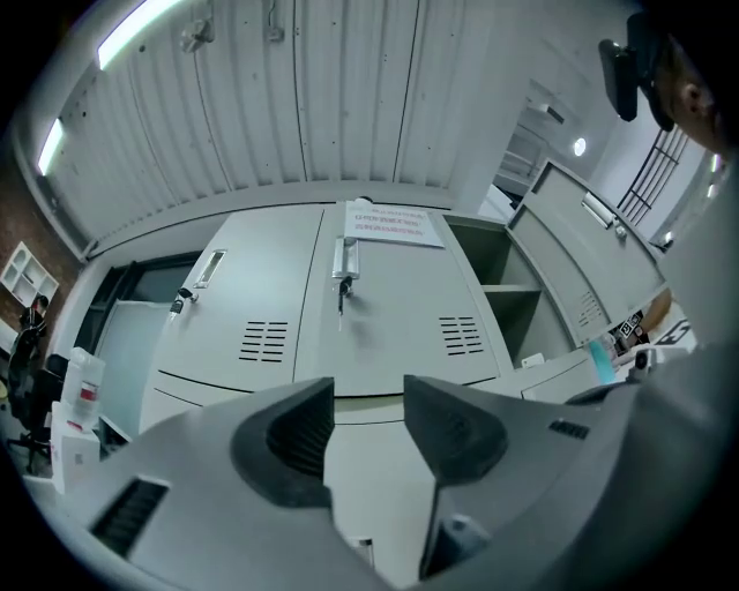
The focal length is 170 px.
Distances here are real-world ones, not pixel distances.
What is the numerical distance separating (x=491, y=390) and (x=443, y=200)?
5.076 ft

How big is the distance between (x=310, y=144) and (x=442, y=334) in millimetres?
1529

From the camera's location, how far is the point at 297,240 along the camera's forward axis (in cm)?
34.2

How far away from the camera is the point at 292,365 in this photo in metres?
0.205

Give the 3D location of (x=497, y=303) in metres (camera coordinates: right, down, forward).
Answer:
(0.353, 0.024, 0.431)

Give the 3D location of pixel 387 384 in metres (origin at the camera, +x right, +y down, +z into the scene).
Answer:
(0.019, 0.108, 0.194)

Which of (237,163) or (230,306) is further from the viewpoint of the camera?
(237,163)

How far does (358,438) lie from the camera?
0.164 meters

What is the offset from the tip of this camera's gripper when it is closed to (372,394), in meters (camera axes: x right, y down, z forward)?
(-0.007, 0.063, 0.077)

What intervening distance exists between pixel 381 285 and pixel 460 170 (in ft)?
4.895

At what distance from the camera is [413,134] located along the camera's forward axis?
102.2 centimetres

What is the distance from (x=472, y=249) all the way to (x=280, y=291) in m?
0.594

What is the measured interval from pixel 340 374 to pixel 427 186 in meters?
1.685

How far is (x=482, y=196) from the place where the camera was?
3.901ft

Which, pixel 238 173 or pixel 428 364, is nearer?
pixel 428 364

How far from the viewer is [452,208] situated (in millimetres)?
1350

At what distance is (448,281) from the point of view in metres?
0.303

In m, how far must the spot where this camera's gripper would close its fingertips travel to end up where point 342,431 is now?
0.124

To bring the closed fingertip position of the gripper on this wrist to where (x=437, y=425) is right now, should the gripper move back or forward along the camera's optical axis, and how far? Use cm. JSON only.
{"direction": "back", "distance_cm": 4.5}

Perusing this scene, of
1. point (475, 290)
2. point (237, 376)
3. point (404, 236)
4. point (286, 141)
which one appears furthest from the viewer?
point (286, 141)

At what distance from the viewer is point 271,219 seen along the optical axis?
38.6cm

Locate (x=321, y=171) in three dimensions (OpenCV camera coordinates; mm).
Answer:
(-409, -1007, 1224)

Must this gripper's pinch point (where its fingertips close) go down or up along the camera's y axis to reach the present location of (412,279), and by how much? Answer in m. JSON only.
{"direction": "up", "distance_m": 0.078}

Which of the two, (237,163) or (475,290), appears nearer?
(475,290)

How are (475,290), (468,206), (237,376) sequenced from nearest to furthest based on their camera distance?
1. (237,376)
2. (475,290)
3. (468,206)

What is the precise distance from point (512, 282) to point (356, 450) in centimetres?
65.9

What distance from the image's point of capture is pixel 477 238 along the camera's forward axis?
510 mm
